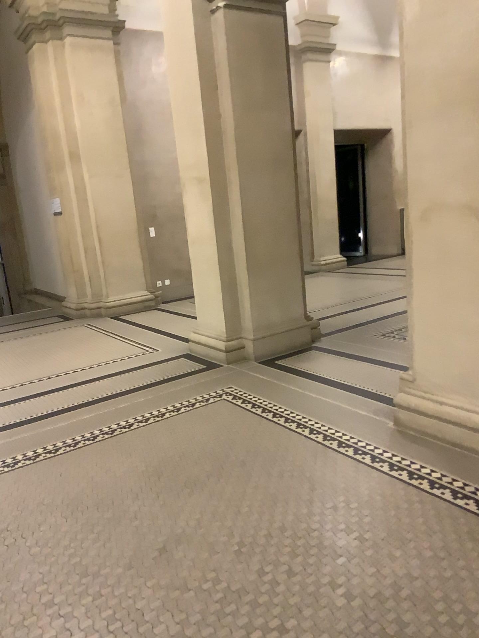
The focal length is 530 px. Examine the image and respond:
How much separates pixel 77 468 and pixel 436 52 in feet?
9.75

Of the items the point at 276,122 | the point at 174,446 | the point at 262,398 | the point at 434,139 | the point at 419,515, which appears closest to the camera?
the point at 419,515

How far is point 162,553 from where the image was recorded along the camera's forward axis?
7.30 feet

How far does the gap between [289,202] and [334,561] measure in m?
3.50

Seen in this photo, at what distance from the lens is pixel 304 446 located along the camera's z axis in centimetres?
309

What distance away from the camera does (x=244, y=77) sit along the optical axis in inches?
178

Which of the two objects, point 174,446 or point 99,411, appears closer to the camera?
point 174,446

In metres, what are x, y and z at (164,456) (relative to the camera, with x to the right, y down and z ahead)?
(-0.44, 0.85, 3.12)

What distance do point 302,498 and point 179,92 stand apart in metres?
3.82

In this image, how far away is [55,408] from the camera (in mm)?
4086

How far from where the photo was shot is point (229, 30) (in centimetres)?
447

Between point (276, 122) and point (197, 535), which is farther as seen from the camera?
point (276, 122)

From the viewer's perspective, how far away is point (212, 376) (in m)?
4.53

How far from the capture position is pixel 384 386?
3896 millimetres

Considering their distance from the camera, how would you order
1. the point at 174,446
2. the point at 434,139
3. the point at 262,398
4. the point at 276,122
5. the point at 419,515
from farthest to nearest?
1. the point at 276,122
2. the point at 262,398
3. the point at 174,446
4. the point at 434,139
5. the point at 419,515

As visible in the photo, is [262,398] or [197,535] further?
[262,398]

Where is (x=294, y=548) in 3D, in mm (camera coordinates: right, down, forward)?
(231, 976, 2178)

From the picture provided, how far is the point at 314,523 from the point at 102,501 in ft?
3.58

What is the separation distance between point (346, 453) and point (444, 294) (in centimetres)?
103

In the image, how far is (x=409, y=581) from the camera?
194 centimetres

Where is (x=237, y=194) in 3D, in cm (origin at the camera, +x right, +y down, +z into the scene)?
(-1, -103, 464)

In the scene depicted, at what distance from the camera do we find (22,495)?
2.84 m

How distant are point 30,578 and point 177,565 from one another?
1.98 feet
